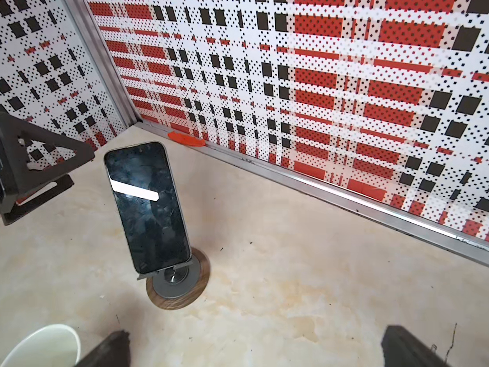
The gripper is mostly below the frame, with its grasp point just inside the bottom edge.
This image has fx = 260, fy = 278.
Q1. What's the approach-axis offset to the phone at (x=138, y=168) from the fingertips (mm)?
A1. 237

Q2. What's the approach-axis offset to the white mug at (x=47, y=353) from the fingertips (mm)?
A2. 123

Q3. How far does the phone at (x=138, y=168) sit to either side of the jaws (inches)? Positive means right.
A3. -5.6

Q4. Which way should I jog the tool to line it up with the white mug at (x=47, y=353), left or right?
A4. left

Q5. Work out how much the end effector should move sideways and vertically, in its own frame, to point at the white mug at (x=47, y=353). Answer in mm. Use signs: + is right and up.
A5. (-229, -179)

